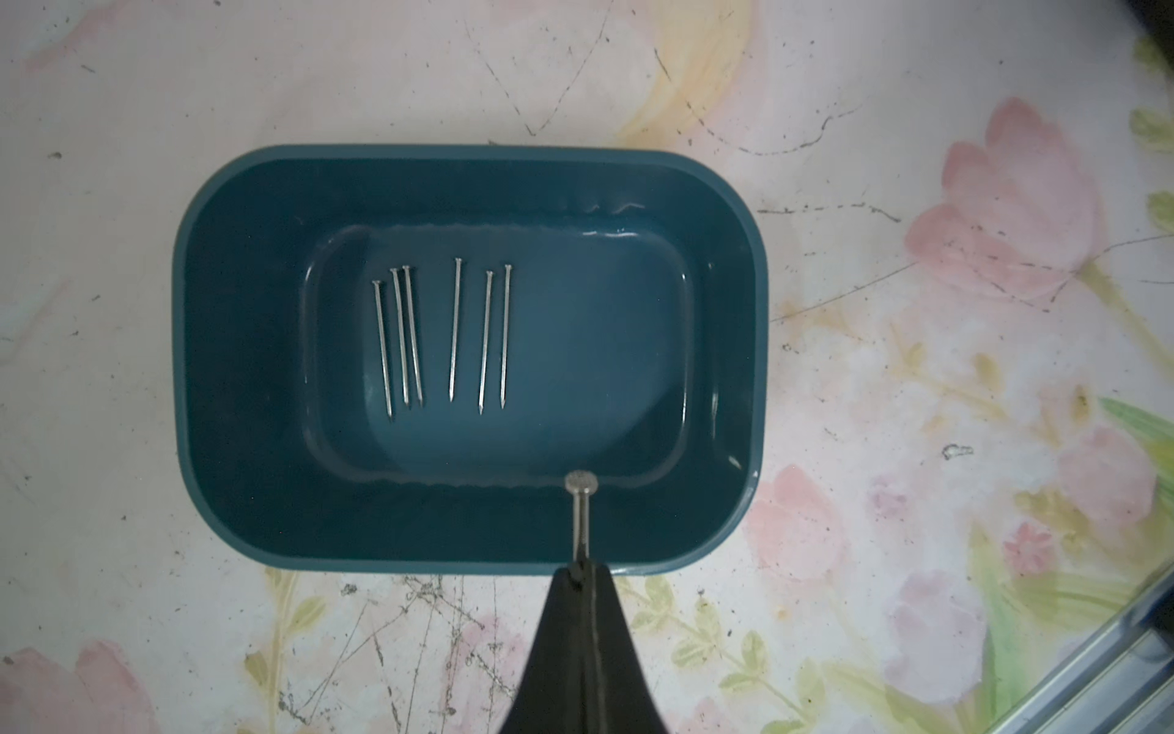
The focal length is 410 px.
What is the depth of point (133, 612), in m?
0.241
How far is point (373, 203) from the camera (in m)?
0.204
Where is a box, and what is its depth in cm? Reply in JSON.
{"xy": [241, 330], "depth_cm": 19.3}
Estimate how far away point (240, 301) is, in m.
0.192
